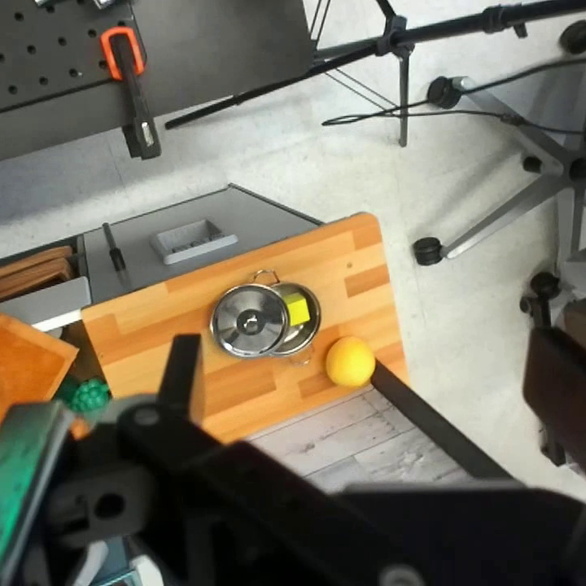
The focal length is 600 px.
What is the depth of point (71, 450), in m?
0.108
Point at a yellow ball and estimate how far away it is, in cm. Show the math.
Position in the image: (350, 362)
Edge pixels: (350, 336), (350, 387)
Apparent span = 387 - 336 = 51 px
Actual span ≈ 6.7 cm
Depth = focal length * actual span / apparent span = 600 * 6.7 / 51 = 78.8 cm
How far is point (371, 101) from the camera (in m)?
1.282
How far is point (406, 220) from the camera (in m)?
1.392
